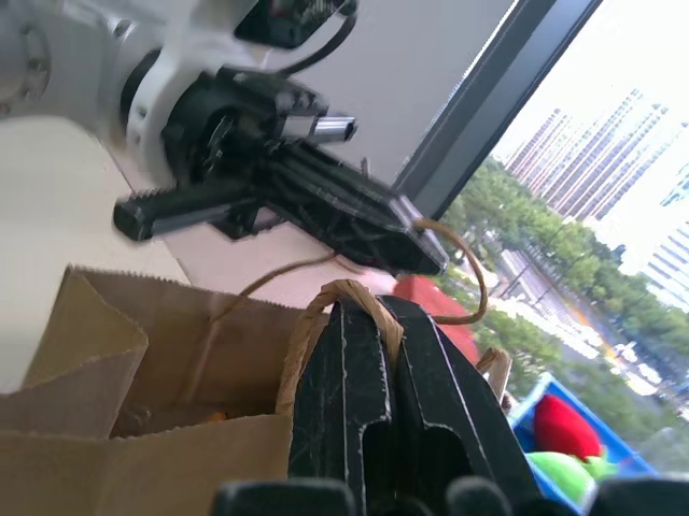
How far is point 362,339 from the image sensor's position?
0.072 meters

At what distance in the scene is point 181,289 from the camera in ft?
0.763

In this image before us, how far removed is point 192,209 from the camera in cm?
14.4

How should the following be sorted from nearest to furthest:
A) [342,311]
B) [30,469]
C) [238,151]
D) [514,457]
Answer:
[514,457] → [342,311] → [30,469] → [238,151]

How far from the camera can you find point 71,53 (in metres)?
0.156

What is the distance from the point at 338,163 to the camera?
0.163 metres

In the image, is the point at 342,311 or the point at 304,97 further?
the point at 304,97

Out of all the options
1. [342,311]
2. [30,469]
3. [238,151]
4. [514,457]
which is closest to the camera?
[514,457]

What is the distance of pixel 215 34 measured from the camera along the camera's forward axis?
0.172m

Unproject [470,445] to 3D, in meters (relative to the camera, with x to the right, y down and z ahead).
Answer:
(0.018, 0.025, 0.057)

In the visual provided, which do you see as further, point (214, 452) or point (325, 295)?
point (214, 452)

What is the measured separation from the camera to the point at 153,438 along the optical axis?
13.5 centimetres

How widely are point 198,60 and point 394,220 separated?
0.334 ft

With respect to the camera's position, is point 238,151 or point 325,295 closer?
point 325,295

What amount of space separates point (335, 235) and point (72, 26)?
0.401 feet

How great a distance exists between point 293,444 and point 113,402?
114 mm

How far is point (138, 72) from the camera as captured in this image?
164 mm

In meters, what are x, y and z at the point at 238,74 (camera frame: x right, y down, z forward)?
(-0.039, -0.070, 0.161)

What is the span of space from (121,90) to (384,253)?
0.401ft

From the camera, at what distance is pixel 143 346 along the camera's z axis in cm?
14.7

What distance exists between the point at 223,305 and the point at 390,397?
0.214 m

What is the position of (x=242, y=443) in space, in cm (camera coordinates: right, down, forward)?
(-3.5, 6.7, 15.1)
